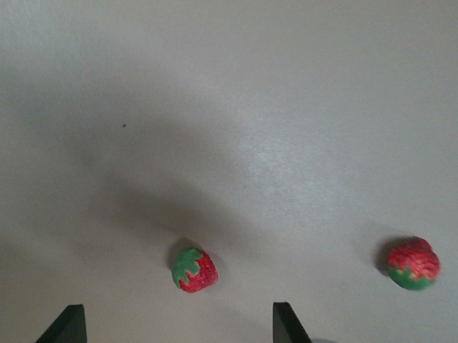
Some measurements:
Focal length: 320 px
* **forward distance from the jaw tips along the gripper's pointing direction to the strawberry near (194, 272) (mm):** 58
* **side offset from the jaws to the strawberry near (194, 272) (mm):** right by 7
